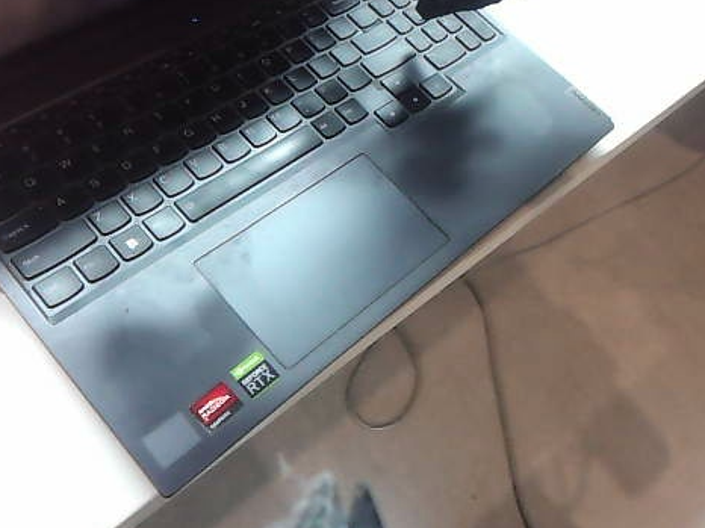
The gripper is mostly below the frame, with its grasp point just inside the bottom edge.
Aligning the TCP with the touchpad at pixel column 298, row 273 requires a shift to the left.
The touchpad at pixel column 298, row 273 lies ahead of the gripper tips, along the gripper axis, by 24.2 cm.
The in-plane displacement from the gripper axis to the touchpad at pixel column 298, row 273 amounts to 5.1 cm left and 11.5 cm down.
